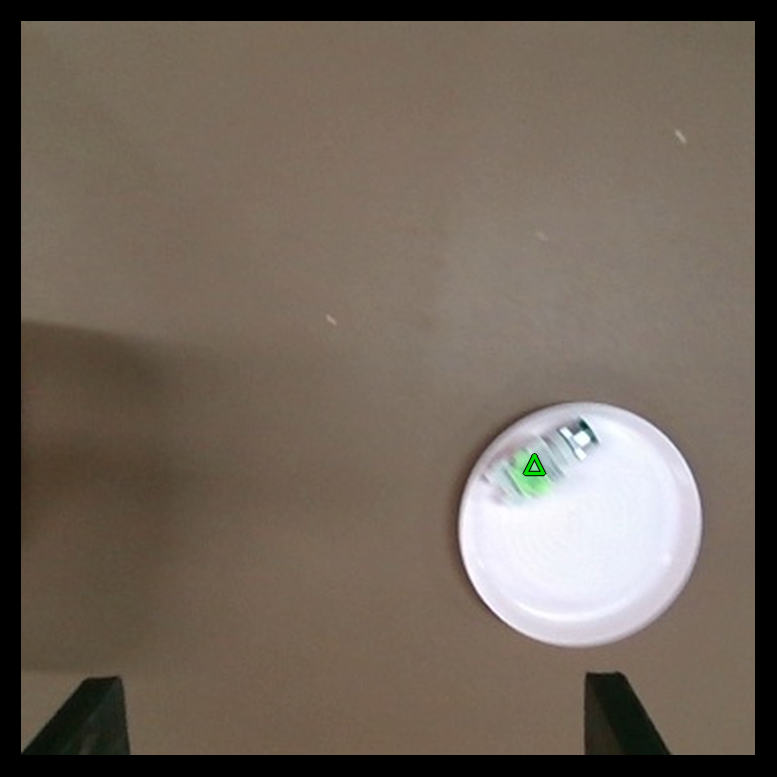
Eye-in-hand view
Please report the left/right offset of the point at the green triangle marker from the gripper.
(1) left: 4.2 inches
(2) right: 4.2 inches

2

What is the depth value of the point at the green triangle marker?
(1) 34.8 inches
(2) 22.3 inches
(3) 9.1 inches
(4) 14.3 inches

2

